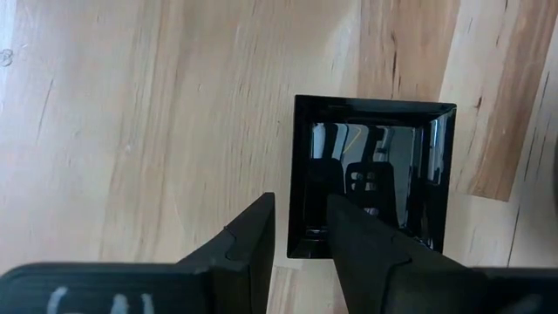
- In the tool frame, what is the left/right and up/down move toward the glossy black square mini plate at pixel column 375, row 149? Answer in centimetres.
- 3.0 cm to the right and 1.8 cm up
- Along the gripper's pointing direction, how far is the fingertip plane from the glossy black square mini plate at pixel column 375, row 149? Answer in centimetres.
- Approx. 1.8 cm
